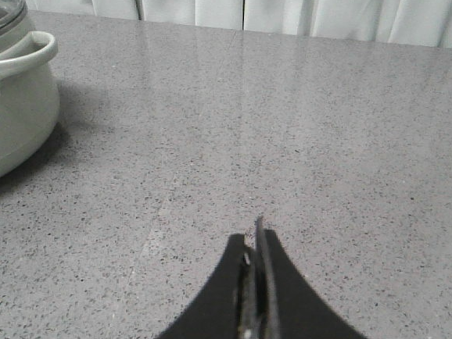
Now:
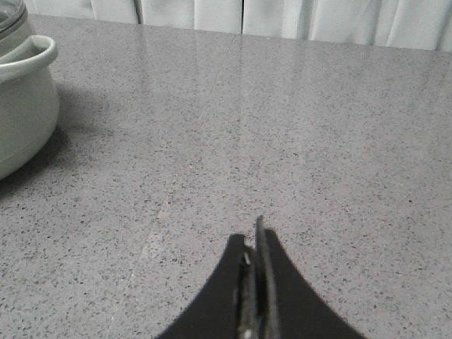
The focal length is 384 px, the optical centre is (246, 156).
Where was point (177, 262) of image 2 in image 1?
[178, 259]
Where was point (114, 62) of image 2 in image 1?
[115, 59]
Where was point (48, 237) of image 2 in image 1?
[49, 234]
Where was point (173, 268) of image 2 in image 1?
[173, 265]
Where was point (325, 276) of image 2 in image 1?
[327, 273]
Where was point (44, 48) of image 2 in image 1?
[45, 44]
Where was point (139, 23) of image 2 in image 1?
[140, 20]
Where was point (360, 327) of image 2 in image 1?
[361, 325]
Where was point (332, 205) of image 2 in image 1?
[334, 203]
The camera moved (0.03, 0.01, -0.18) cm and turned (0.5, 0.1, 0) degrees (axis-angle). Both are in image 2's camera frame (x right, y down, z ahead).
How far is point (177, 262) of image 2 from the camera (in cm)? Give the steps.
Match in image 1: (178, 259)
Lens distortion: small
Without the rotation = (178, 259) rotated by (-0.5, -0.1, 0) degrees = (177, 263)
Disparity in y = 263 - 262 = 1 px, too small to triangulate
Depth by eye ~ 31.1 cm
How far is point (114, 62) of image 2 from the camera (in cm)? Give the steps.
Match in image 1: (115, 59)
Lens distortion: small
Without the rotation = (115, 59) rotated by (-0.5, -0.1, 0) degrees = (115, 63)
Disparity in x = 115 - 114 = 1 px, too small to triangulate
Depth by eye ~ 60.0 cm
